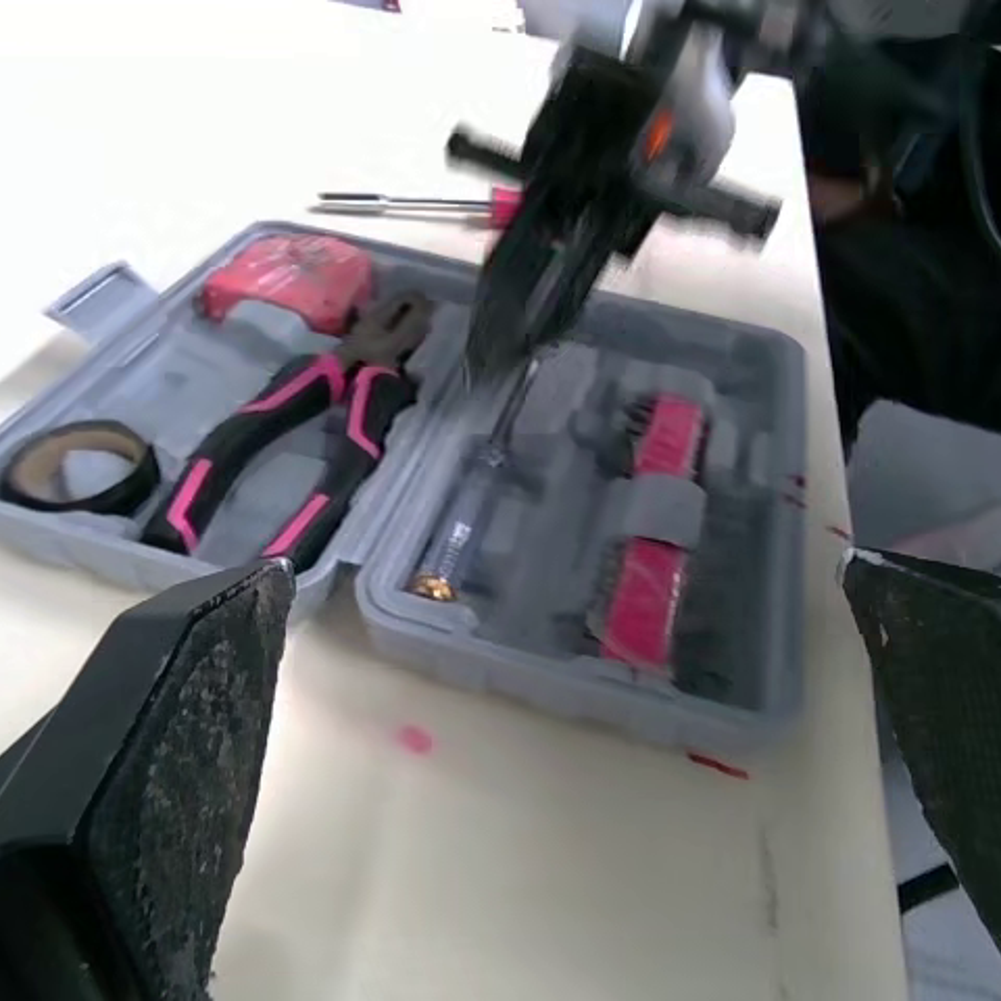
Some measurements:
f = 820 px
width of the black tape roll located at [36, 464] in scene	4.6 centimetres
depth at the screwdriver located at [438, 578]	23.0 centimetres
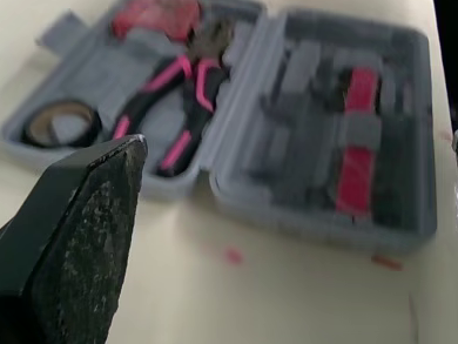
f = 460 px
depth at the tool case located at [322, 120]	29.7 centimetres
